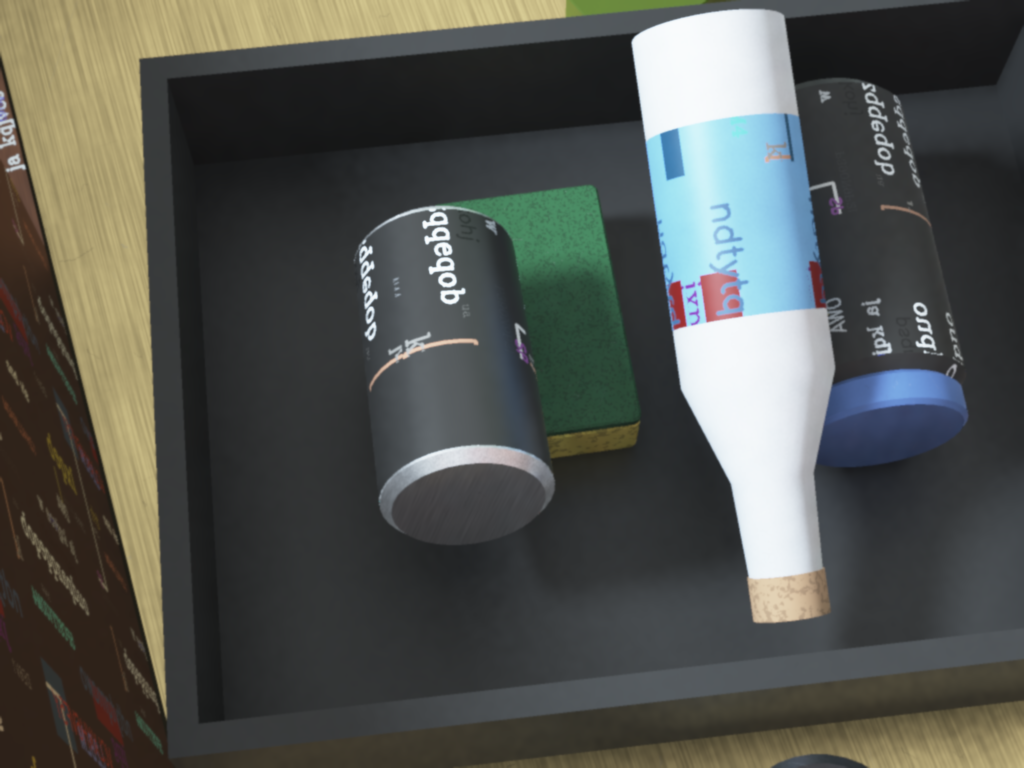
1. What's the distance to the bottle at 744,281 from the camera position?
Options: 66.8cm | 146.8cm
66.8cm
2. What's the range from the camera to the jar at 878,280?
Options: 130.4cm | 433.7cm | 71.5cm | 237.9cm
71.5cm
3. I want to know how far the can at 451,378 is from the surface at 105,80.
Options: 28.9cm | 61.0cm | 13.7cm
28.9cm
4. Tell me the distance from the camera to the can at 451,378.
Options: 15.4cm | 31.8cm | 65.8cm
65.8cm
